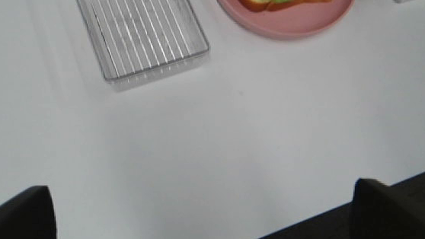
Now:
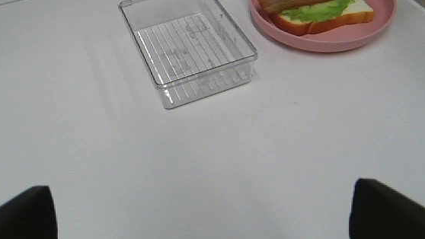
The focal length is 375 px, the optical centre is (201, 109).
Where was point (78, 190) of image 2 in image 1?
[27, 179]
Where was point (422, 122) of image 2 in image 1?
[347, 126]
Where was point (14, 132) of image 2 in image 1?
out of view
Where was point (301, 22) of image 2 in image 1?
[261, 0]
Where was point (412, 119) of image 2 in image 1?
[340, 122]
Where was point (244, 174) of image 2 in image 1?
[185, 171]
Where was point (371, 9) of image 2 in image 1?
out of view
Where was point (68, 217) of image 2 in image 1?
hidden
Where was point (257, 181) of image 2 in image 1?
[196, 178]
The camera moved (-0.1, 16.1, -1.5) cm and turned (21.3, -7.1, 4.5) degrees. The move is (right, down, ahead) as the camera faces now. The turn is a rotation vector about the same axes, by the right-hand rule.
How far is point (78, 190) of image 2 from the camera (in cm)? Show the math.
Match in image 1: (27, 179)
Lens distortion: small
With the camera's turn undone = (27, 179) rotated by (-21.3, 7.1, -4.5) degrees = (71, 348)
Shift in y = 348 - 190 = 158 px
Pixels from centre = 348 - 109 = 239 px
Depth = (focal length * move down - pixels from centre * move ahead) / shift = (375 * 16.1 - 239 * (-1.5)) / 158 = (6037.5 - (-358.5)) / 158 = 6396 / 158 = 40.5 cm
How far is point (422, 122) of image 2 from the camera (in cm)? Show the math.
Match in image 1: (347, 126)
Lens distortion: small
With the camera's turn undone = (347, 126) rotated by (-21.3, 7.1, -4.5) degrees = (427, 265)
Shift in y = 265 - 122 = 143 px
Pixels from centre = 265 - 109 = 156 px
Depth = (focal length * move down - pixels from centre * move ahead) / shift = (375 * 16.1 - 156 * (-1.5)) / 143 = (6037.5 - (-234)) / 143 = 6271.5 / 143 = 43.9 cm
